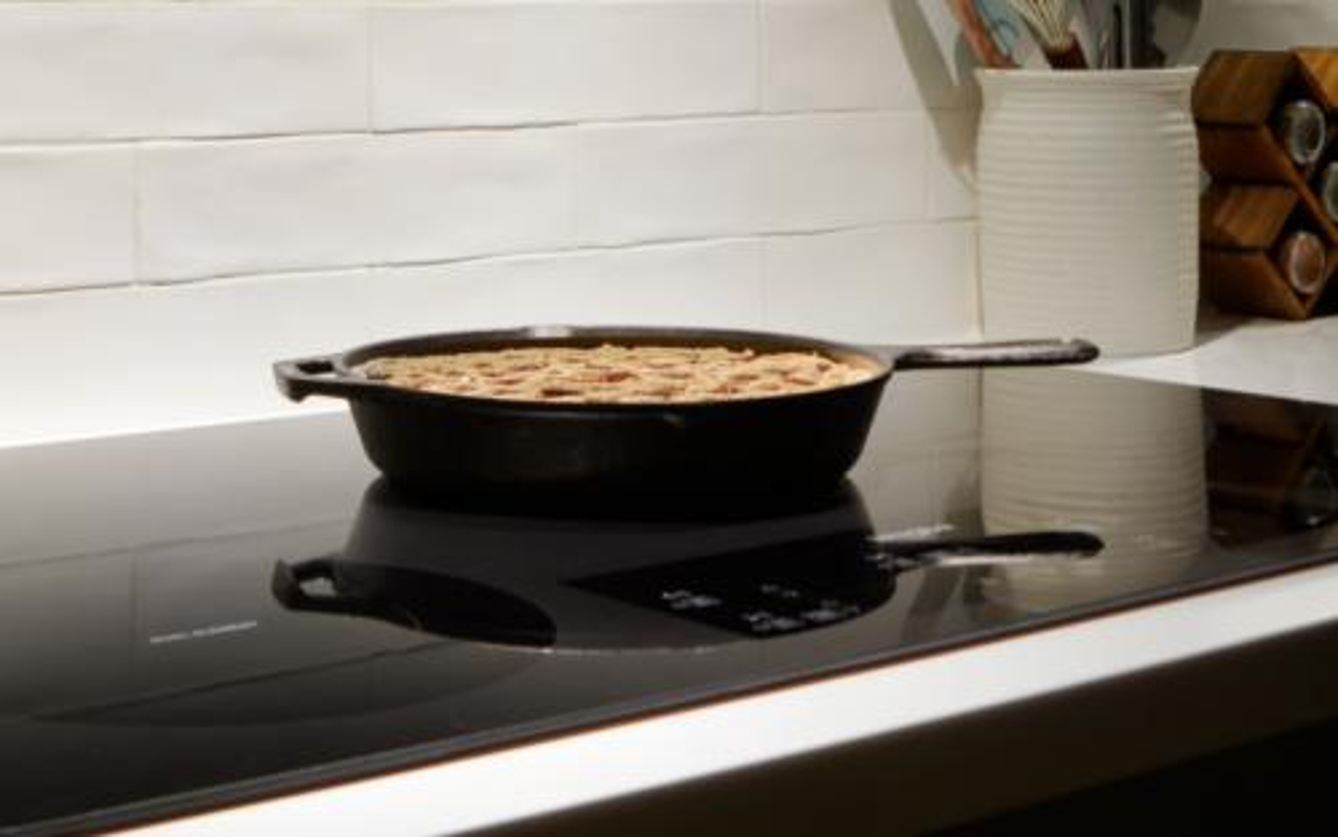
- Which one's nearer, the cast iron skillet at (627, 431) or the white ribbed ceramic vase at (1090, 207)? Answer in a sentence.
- Between the cast iron skillet at (627, 431) and the white ribbed ceramic vase at (1090, 207), the one more in the foreground is the cast iron skillet.
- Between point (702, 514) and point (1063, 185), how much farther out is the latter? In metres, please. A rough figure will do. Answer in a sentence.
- The depth of point (1063, 185) exceeds that of point (702, 514) by 0.4 meters.
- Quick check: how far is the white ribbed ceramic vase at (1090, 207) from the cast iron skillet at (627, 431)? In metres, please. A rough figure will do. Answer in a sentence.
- Going straight from the white ribbed ceramic vase at (1090, 207) to the cast iron skillet at (627, 431) covers 0.6 meters.
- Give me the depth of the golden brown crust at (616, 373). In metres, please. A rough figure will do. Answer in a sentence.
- In this image, the depth of the golden brown crust at (616, 373) is roughly 1.1 meters.
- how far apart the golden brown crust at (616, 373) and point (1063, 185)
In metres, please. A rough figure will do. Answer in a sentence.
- The golden brown crust at (616, 373) and point (1063, 185) are 0.5 meters apart.
